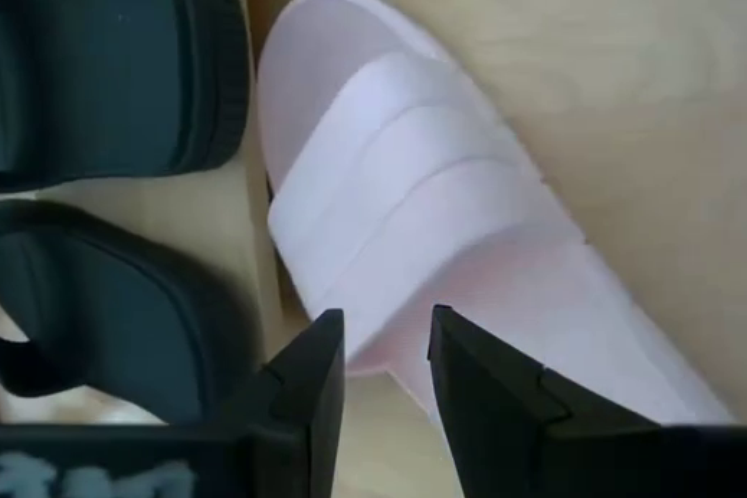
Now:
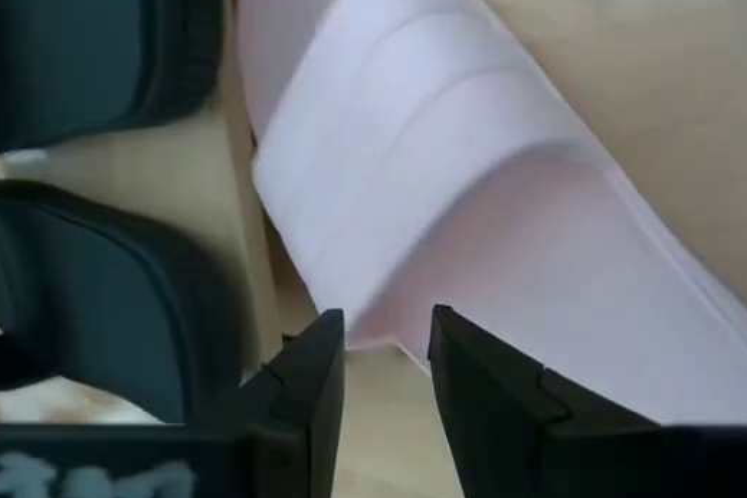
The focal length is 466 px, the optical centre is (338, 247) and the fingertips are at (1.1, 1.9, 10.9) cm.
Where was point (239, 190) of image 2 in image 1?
[254, 229]
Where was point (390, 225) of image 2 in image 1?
[387, 279]
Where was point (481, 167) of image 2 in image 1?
[469, 239]
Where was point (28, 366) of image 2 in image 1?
[56, 372]
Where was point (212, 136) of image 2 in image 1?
[233, 182]
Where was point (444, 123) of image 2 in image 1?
[434, 197]
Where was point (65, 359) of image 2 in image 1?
[89, 369]
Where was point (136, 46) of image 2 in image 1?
[177, 113]
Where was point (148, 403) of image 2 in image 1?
[165, 414]
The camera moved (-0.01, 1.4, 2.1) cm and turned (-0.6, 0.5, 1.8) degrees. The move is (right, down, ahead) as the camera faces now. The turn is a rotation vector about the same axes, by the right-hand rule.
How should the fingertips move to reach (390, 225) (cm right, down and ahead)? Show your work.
Same point in image 1: (387, 279)
Lens distortion: small
Without the rotation = (387, 279) rotated by (0.6, -0.5, -1.8) degrees = (384, 273)
Parallax in y = 273 − 225 = 48 px
Pixels from centre = 273 − 247 = 26 px
Depth = (focal length × move down − pixels from centre × move ahead) ÷ parallax = (466 × 1.4 − 26 × 2.1) ÷ 48 = (652.4 − 54.6) ÷ 48 = 597.8 ÷ 48 = 12.5 cm
Right of the camera = (x − centre x) × depth ÷ focal length = (390 − 338) × 12.5 ÷ 466 = 1.4 cm
Down from the camera = (y − centre y) × depth ÷ focal length = (225 − 247) × 12.5 ÷ 466 = -0.6 cm
Offset = (right, down, depth) − fingertips = (1.4, -0.6, 12.5) − (1.1, 1.9, 10.9) = (0.3, -2.5, 1.6) cm
Would the fingertips close on that exact spot? no
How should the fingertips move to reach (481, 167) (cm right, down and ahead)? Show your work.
Same point in image 1: (469, 239)
Lens distortion: small
Without the rotation = (469, 239) rotated by (0.6, -0.5, -1.8) degrees = (464, 230)
Parallax in y = 230 − 167 = 63 px
Pixels from centre = 230 − 247 = -17 px
Depth = (focal length × move down − pixels from centre × move ahead) ÷ parallax = (466 × 1.4 − (-17) × 2.1) ÷ 63 = (652.4 − (-35.7)) ÷ 63 = 688.1 ÷ 63 = 10.9 cm
Right of the camera = (x − centre x) × depth ÷ focal length = (481 − 338) × 10.9 ÷ 466 = 3.3 cm
Down from the camera = (y − centre y) × depth ÷ focal length = (167 − 247) × 10.9 ÷ 466 = -1.9 cm
Offset = (right, down, depth) − fingertips = (3.3, -1.9, 10.9) − (1.1, 1.9, 10.9) = (2.2, -3.8, 0.0) cm
Would the fingertips close on that exact spot? no
